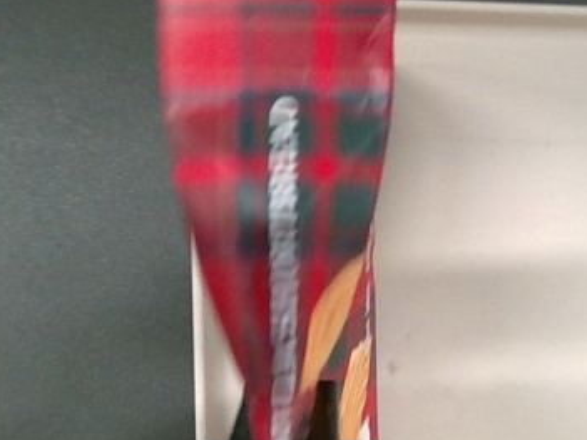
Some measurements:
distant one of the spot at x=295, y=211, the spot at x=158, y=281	The spot at x=158, y=281
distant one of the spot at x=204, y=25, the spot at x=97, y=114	The spot at x=97, y=114
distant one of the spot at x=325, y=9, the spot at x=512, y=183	The spot at x=512, y=183
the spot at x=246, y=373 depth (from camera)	11.7 centimeters
